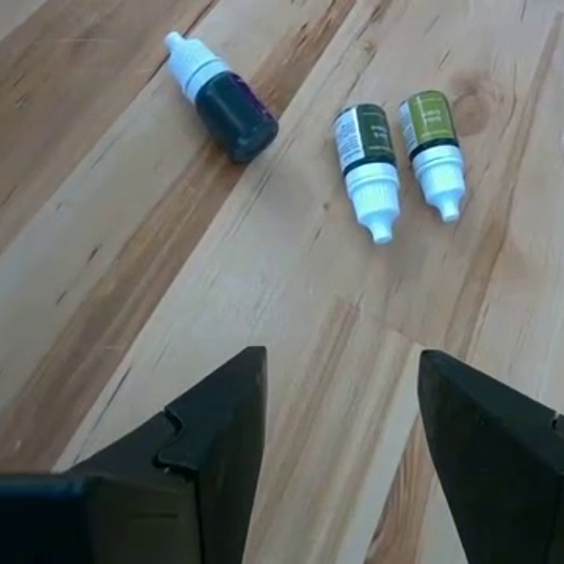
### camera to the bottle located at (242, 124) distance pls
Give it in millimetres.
From the viewpoint of this photo, the bottle located at (242, 124) is 166 mm away.

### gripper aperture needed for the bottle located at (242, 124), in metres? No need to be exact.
Side to side, the width of the bottle located at (242, 124) is about 0.02 m.

